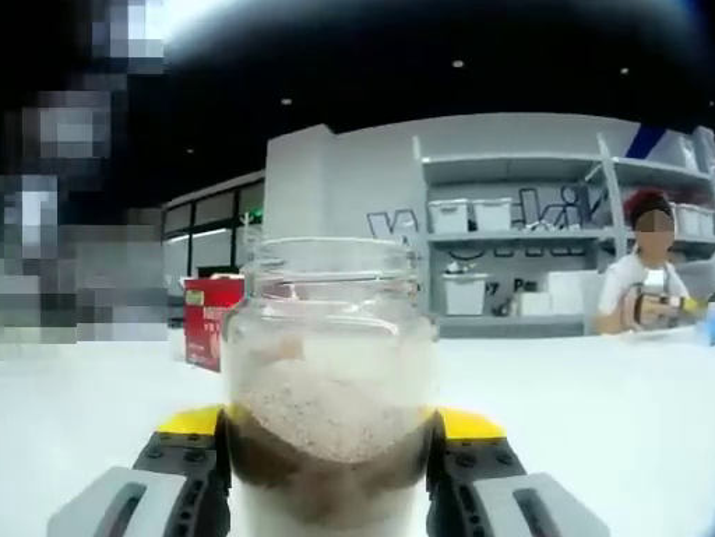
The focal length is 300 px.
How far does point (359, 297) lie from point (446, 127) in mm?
2905

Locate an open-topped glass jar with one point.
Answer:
[326,386]

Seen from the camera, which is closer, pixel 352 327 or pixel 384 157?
pixel 352 327

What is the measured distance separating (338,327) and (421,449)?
0.05 m

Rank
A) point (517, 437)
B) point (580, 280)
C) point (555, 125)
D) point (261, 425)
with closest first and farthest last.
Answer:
1. point (261, 425)
2. point (517, 437)
3. point (580, 280)
4. point (555, 125)

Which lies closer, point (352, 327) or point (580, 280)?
point (352, 327)

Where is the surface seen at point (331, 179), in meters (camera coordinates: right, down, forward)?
(-0.246, -0.878, 2.833)

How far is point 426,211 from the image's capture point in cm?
194.7

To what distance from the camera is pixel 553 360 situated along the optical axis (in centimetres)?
51.8

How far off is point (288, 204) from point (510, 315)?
2177 millimetres

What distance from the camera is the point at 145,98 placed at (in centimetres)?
185.0

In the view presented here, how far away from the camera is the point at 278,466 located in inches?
2.55

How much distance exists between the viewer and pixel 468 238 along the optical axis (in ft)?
6.17

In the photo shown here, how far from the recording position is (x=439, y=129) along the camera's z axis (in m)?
2.53

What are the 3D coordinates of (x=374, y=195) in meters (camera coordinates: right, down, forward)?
(0.170, -0.687, 2.726)

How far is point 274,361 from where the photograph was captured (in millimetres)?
67

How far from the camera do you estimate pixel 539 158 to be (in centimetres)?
171.2

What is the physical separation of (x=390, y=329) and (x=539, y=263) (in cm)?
258.5
